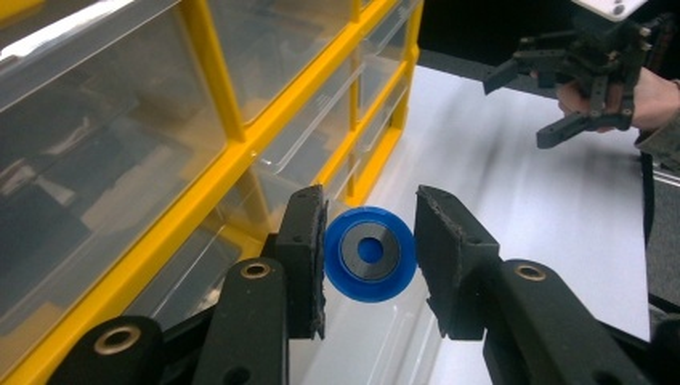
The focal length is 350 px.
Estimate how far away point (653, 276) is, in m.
1.013
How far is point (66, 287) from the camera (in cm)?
11.0
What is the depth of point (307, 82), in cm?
19.2
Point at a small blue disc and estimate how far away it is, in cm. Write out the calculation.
Pixel: (382, 281)
Edges: (370, 207), (370, 302)
Apparent size = 302 − 207 = 95 px
Physical size ≈ 2.4 cm
Depth = focal length × physical size ÷ apparent size = 350 × 2.4 ÷ 95 = 8.8 cm
